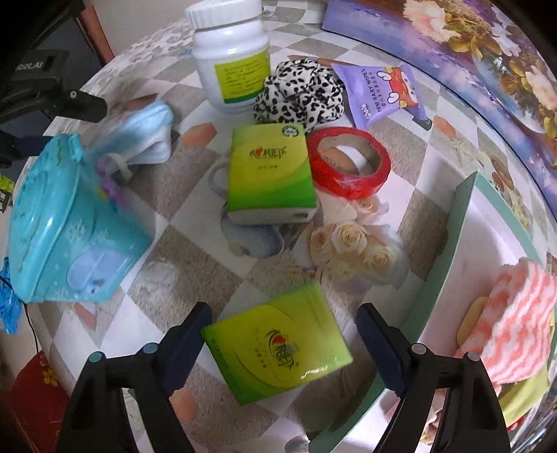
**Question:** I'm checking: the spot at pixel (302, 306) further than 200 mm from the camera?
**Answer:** Nope

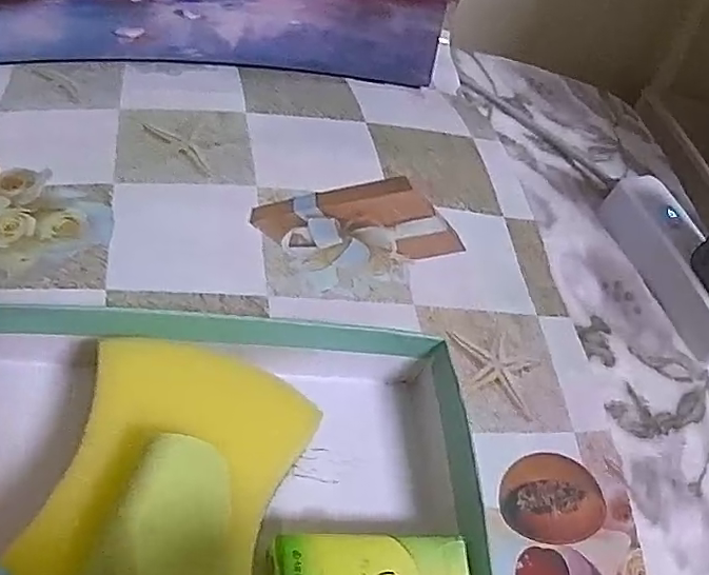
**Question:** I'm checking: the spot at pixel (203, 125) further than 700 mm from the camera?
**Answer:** Nope

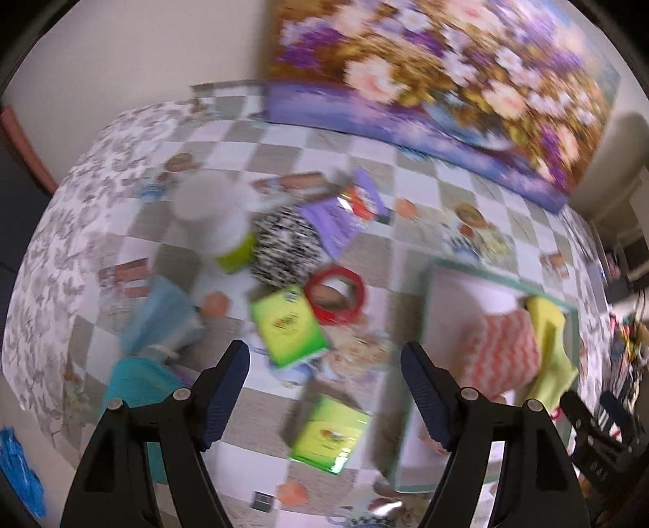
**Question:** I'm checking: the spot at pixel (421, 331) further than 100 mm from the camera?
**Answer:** Yep

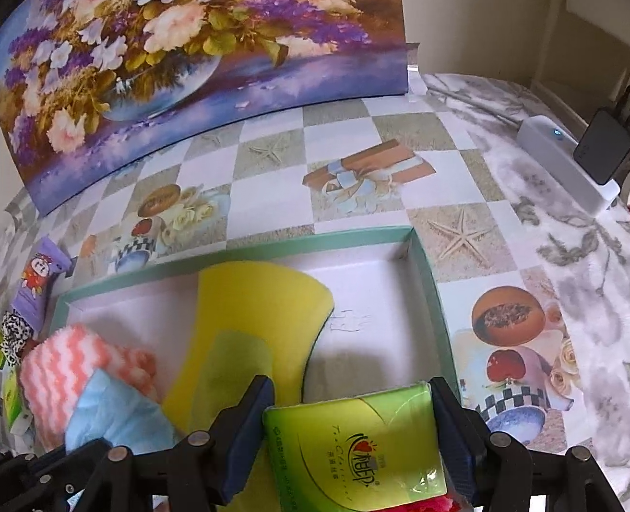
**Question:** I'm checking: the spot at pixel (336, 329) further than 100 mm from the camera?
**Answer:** Yep

